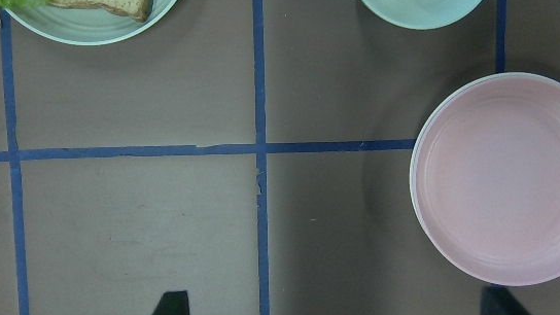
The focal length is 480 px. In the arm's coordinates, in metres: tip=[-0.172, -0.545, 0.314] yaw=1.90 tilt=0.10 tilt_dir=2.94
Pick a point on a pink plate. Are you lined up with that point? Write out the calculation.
Pink plate: pixel (515, 173)
Going straight down, the gripper lands at: (294, 176)
Error right in the picture ≈ 0.224 m
Error up in the picture ≈ -0.001 m
Picture right, in the arm's axes = (cos(yaw), sin(yaw)) = (cos(1.90), sin(1.90)) = (-0.323, 0.946)
Picture up, in the arm's axes = (-sin(yaw), cos(yaw)) = (-0.946, -0.323)
Move = error right · picture right + error up · picture up = 0.224 · (-0.323, 0.946) + (-0.001) · (-0.946, -0.323) = (-0.071, 0.212) m
Goal = tip + move = (-0.172, -0.545) + (-0.071, 0.212) = (-0.243, -0.333) m
Length of the move = √((-0.071)² + 0.212²) = 0.224 m
Lined up (within 0.02 m)? 0.224 ≥ 0.02, so no
